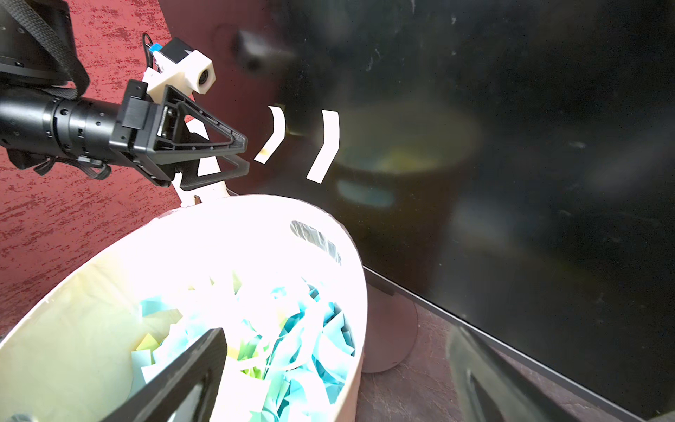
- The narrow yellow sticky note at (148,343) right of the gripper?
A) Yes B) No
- B
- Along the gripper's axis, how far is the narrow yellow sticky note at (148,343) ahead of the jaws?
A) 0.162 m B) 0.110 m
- B
